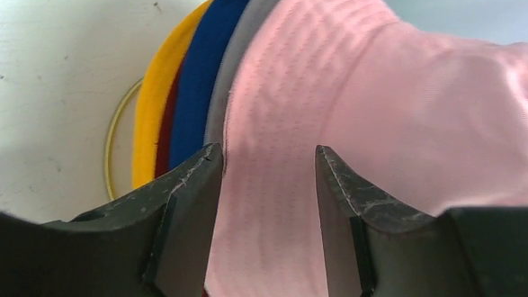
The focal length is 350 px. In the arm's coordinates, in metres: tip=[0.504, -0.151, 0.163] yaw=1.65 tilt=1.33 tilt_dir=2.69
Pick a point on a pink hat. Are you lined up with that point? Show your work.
Pink hat: pixel (387, 101)
Spot straight below the gripper: (239, 152)
Offset right in the image: about 0.032 m
Offset up in the image: about 0.024 m
Image right, in the arm's axes = (cos(yaw), sin(yaw)) = (cos(1.65), sin(1.65)) = (-0.079, 0.997)
Image up, in the arm's axes = (-sin(yaw), cos(yaw)) = (-0.997, -0.079)
Move = offset right * image right + offset up * image up = 0.032 * (-0.079, 0.997) + 0.024 * (-0.997, -0.079) = (-0.026, 0.030) m
Goal = tip + move = (0.504, -0.151) + (-0.026, 0.030) = (0.478, -0.121) m
Distance to move = sqrt((-0.026)^2 + 0.030^2) = 0.040 m
Lined up (within 0.02 m)? 0.040 >= 0.02, so no
